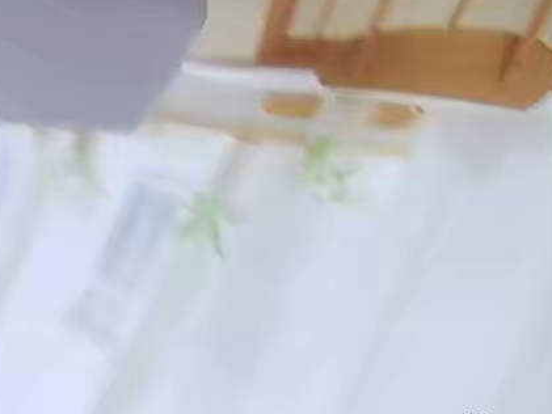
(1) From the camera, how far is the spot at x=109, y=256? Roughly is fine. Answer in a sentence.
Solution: The estimated depth of the spot at x=109, y=256 from the camera is 66 cm.
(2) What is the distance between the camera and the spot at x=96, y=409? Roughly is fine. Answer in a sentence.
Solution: The spot at x=96, y=409 sits 59 cm from the camera.
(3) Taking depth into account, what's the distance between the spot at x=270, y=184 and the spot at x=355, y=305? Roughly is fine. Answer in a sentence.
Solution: In the real scene, the spot at x=270, y=184 and the spot at x=355, y=305 are separated by 13 cm, point to point.
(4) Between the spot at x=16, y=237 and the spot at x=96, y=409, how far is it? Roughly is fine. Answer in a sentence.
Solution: As the crow flies, the spot at x=96, y=409 to the spot at x=16, y=237 is 24 cm.
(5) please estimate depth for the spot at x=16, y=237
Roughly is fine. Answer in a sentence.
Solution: The distance between the camera and the spot at x=16, y=237 comes out to 74 cm.
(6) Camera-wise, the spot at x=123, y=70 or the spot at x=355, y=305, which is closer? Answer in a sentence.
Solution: Between the spot at x=123, y=70 and the spot at x=355, y=305, the one that comes first in depth is the spot at x=123, y=70.
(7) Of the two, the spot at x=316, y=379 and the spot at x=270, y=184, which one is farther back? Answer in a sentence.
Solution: Ranking the spot at x=316, y=379 and the spot at x=270, y=184 by depth, the farther comes out as the spot at x=270, y=184.
